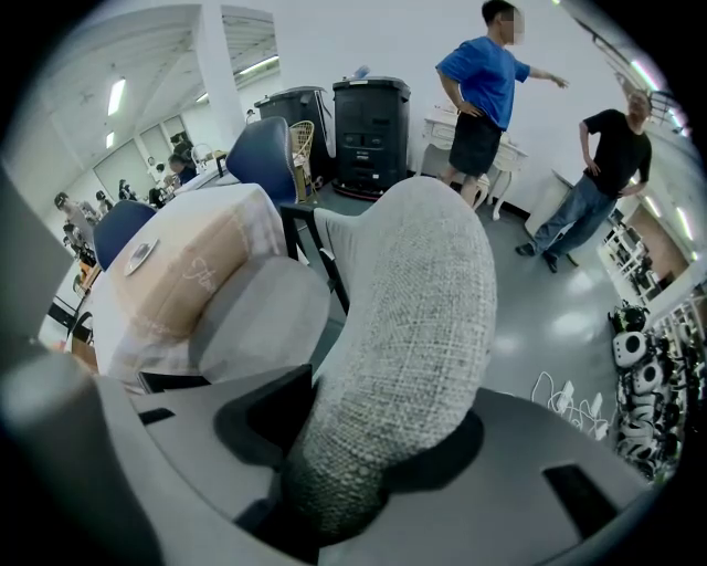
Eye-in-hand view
[INFO] the point at (x=238, y=337)/the point at (x=388, y=182) farther from lens: The point at (x=388, y=182).
[INFO] sensor-to-point at (x=270, y=237) distance: 504 mm.
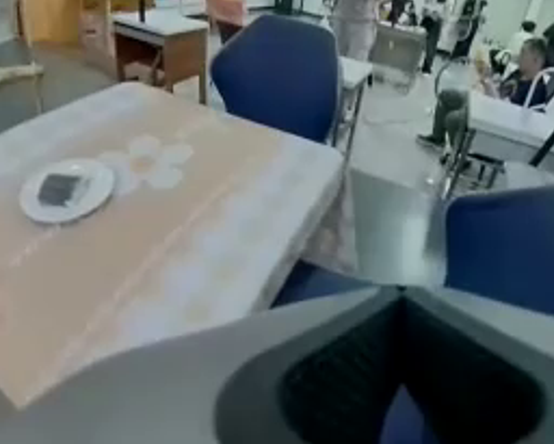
[INFO] the chair at pixel (x=535, y=254)/the point at (x=477, y=122) farther from lens: The point at (x=477, y=122).
[INFO] sensor-to-point at (x=262, y=234) distance: 500 mm.
